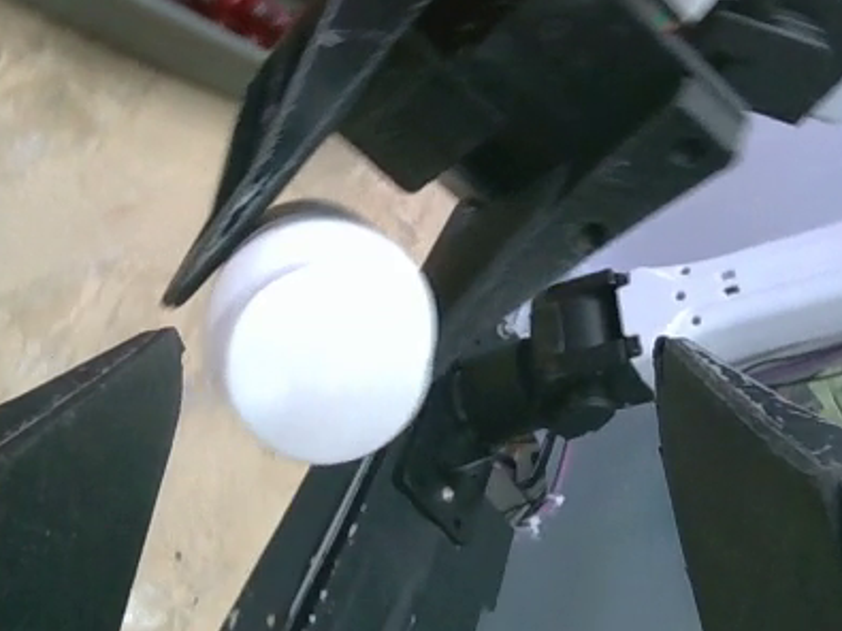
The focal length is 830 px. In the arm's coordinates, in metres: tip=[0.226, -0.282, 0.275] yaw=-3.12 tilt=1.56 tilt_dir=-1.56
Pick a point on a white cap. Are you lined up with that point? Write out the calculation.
White cap: at (320, 305)
Spot straight below the gripper: (350, 379)
Offset right in the picture ≈ -0.011 m
Offset up in the picture ≈ 0.009 m
Picture right, in the arm's axes = (cos(yaw), sin(yaw)) = (cos(-3.12), sin(-3.12)) = (-1.000, -0.022)
Picture up, in the arm's axes = (-sin(yaw), cos(yaw)) = (0.022, -1.000)
Move = offset right * picture right + offset up * picture up = -0.011 * (-1.000, -0.022) + 0.009 * (0.022, -1.000) = (0.011, -0.009) m
Target = tip + move = (0.226, -0.282) + (0.011, -0.009) = (0.237, -0.291) m
Distance to move = sqrt(0.011^2 + (-0.009)^2) = 0.014 m
Lined up (within 0.02 m)? 0.014 < 0.02, so yes
